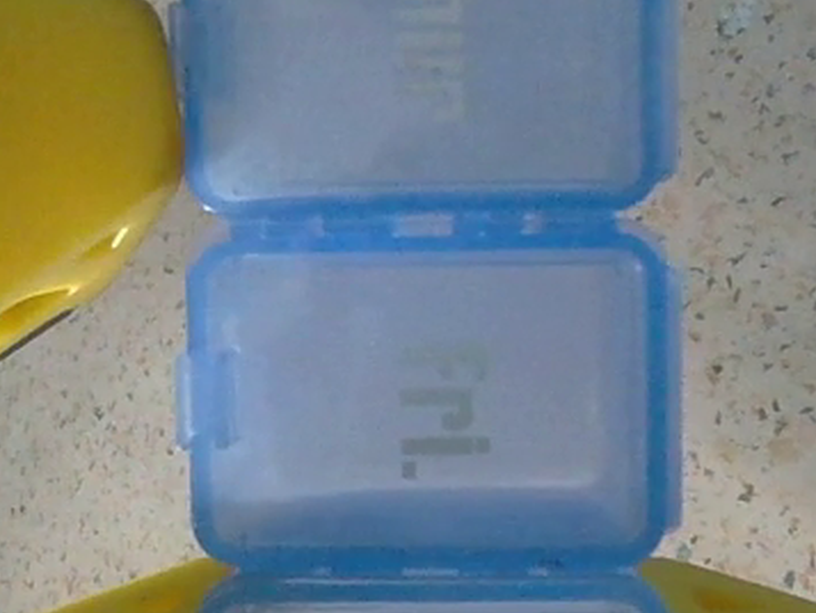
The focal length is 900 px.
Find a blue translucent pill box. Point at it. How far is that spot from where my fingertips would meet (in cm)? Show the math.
Where the fingertips would meet: at (439, 607), depth ~ 9.3 cm
Blue translucent pill box: at (430, 378), depth ~ 7.1 cm
Ahead = object depth - fingertip depth = 7.1 - 9.3 = -2.2 cm
Right of the fingertips ~ -0.1 cm
Down from the fingertips ~ -2.6 cm
Straight-line distance = sqrt(ahead**2 + right**2 + down**2) = sqrt((-2.2)**2 + (-0.1)**2 + (-2.6)**2) = 3.4 cm
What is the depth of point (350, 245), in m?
0.071
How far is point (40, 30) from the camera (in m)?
0.070
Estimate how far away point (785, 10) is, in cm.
19.4
